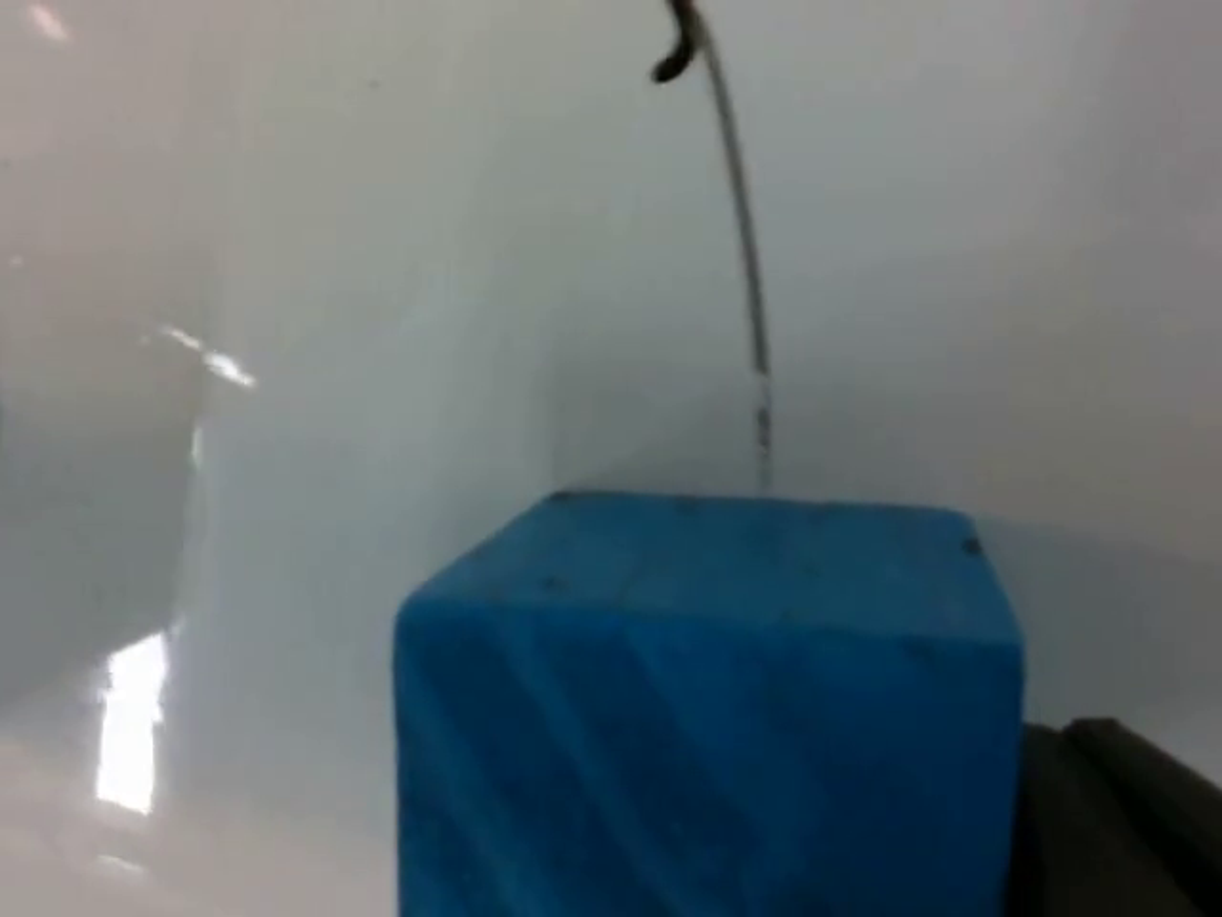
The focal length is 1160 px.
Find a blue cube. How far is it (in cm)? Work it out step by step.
Pixel: (705, 707)
Endpoints: (394, 704), (1020, 704)
Apparent size = 1020 − 394 = 626 px
True size ≈ 5.2 cm
Depth = focal length × true size ÷ apparent size = 1160 × 5.2 ÷ 626 = 9.6 cm
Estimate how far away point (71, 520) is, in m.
0.165
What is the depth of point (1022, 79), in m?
0.128
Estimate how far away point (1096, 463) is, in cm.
13.3
